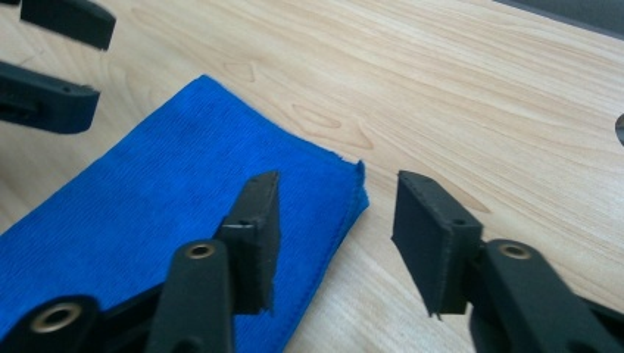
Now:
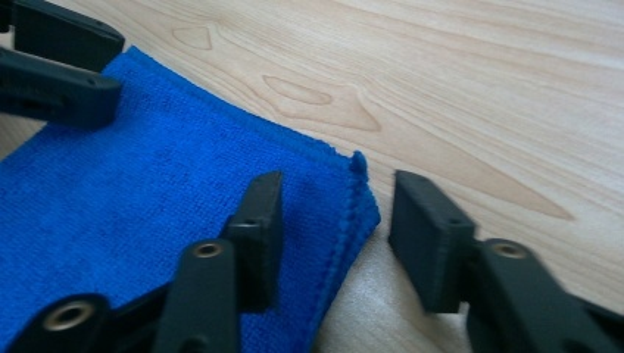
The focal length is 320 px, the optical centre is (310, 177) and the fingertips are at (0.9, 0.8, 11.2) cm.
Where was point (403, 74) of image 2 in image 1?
[391, 111]
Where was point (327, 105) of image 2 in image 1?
[337, 128]
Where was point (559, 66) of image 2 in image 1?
[496, 114]
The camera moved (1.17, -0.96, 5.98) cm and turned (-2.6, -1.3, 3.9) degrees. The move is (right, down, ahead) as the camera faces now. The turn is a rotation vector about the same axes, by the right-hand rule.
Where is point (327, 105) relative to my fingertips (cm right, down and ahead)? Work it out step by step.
Same point in image 1: (337, 128)
Lens distortion: small
Without the rotation = (337, 128) rotated by (2.6, 1.3, -3.9) degrees = (341, 111)
Shift in x = 341 - 327 = 14 px
Pixels from centre = 341 - 310 = 31 px
Depth = (focal length × move right - pixels from centre × move ahead) / shift = (320 × 1.17 - 31 × 5.98) / 14 = (374.4 - 185.38) / 14 = 189.02 / 14 = 13.5 cm
Right of the camera = (x - centre x) × depth / focal length = (327 - 310) × 13.5 / 320 = 0.7 cm
Down from the camera = (y - centre y) × depth / focal length = (105 - 177) × 13.5 / 320 = -3.0 cm
From the fingertips = (right, down, depth) - fingertips = (0.7, -3.0, 13.5) - (0.9, 0.8, 11.2) = (-0.2, -3.8, 2.3) cm
Between the fingers? no
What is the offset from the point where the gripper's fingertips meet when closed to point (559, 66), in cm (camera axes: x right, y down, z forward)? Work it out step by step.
Same point in image 1: (496, 114)
Lens distortion: small
Without the rotation = (496, 114) rotated by (2.6, 1.3, -3.9) degrees = (503, 85)
Shift in x = 503 - 559 = -56 px
Pixels from centre = 503 - 310 = 193 px
Depth = (focal length × move right - pixels from centre × move ahead) / shift = (320 × 1.17 - 193 × 5.98) / (-56) = (374.4 - 1154.14) / (-56) = -779.74 / (-56) = 13.9 cm
Right of the camera = (x - centre x) × depth / focal length = (559 - 310) × 13.9 / 320 = 10.8 cm
Down from the camera = (y - centre y) × depth / focal length = (66 - 177) × 13.9 / 320 = -4.8 cm
From the fingertips = (right, down, depth) - fingertips = (10.8, -4.8, 13.9) - (0.9, 0.8, 11.2) = (9.9, -5.6, 2.7) cm
Between the fingers? no
